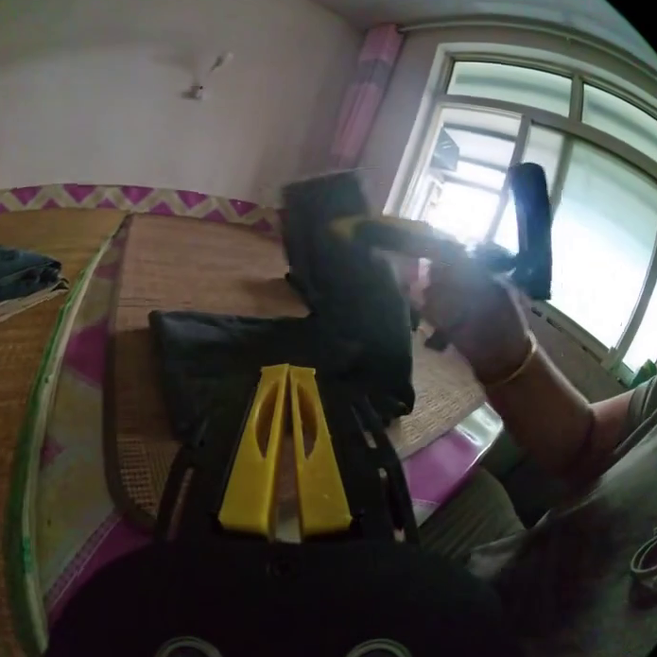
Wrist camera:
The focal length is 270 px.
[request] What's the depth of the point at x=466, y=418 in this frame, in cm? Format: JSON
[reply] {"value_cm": 54.3}
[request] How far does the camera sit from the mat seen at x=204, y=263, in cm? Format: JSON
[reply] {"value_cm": 84.1}
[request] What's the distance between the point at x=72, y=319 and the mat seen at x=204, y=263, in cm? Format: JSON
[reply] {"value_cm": 53.0}
